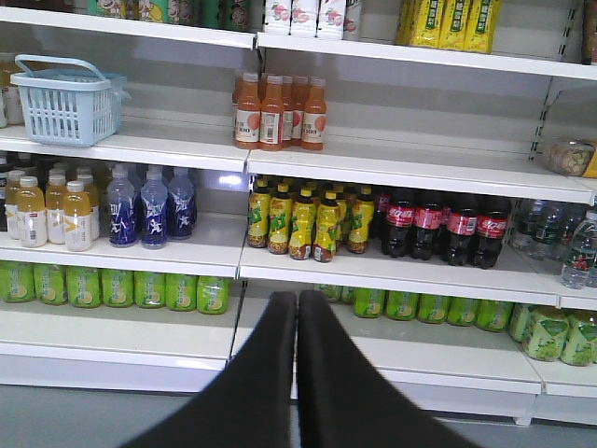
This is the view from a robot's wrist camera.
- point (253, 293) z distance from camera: 1.61 m
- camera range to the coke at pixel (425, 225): 1.36 m
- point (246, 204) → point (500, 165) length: 0.81 m
